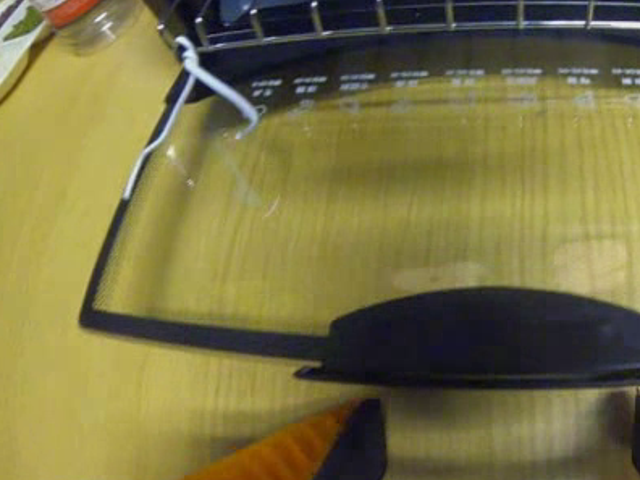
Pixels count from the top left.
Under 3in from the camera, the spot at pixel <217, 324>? No.
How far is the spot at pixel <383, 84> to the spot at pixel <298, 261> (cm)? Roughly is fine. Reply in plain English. The distance separating the spot at pixel <383, 84> and the spot at pixel <298, 261> is roughly 9cm.
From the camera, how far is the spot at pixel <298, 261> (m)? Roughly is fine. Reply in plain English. The distance between the lens and the spot at pixel <298, 261> is 0.18m.
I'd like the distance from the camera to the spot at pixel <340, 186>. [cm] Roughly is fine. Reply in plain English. The estimated depth of the spot at pixel <340, 186> from the camera is 19cm.
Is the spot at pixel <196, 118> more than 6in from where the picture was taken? Yes.
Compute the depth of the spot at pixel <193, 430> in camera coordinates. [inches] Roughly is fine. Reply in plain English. Looking through the camera, the spot at pixel <193, 430> is about 7in away.
